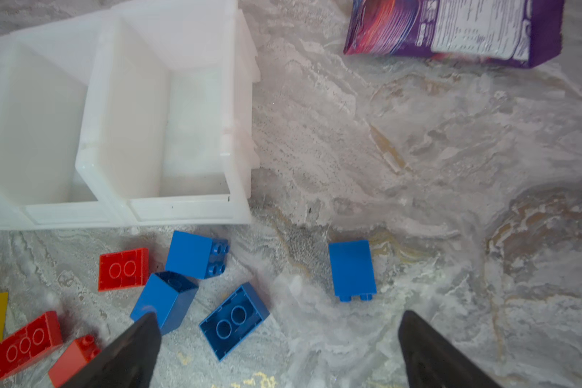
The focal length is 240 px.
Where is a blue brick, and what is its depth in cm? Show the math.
Location: (350, 270)
Opposite edges: (332, 274), (373, 268)
Size in pixels = √((373 - 332)² + (274 - 268)²) = 41 px
Real size ≈ 3.2 cm
Depth = focal length · real size / size in pixels = 240 · 3.2 / 41 = 18.7 cm
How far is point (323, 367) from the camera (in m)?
0.195
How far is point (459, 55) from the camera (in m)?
0.208
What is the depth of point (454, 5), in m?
0.204
